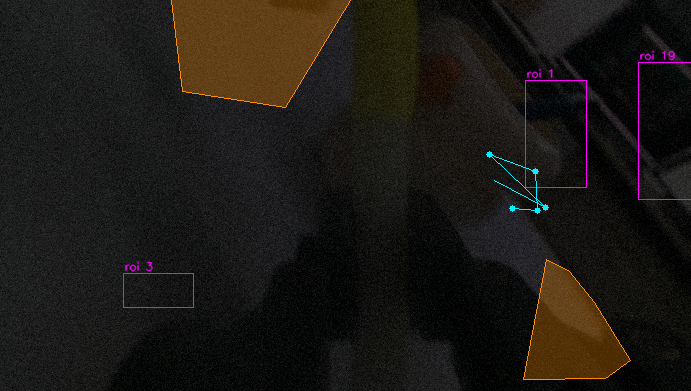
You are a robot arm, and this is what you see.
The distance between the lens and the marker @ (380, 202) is 3.4 inches.
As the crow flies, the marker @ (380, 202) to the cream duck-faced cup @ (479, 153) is 3.2 inches.
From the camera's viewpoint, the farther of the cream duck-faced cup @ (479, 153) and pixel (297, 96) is pixel (297, 96).
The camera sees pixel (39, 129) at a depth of 4.6 inches.
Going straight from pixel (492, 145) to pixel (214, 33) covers 6.6 inches.
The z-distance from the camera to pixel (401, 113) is 3.3 inches.
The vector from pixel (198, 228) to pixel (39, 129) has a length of 2.4 inches.
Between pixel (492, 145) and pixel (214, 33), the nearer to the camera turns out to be pixel (492, 145).
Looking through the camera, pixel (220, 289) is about 5.0 inches away.
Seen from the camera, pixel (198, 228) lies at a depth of 5.3 inches.
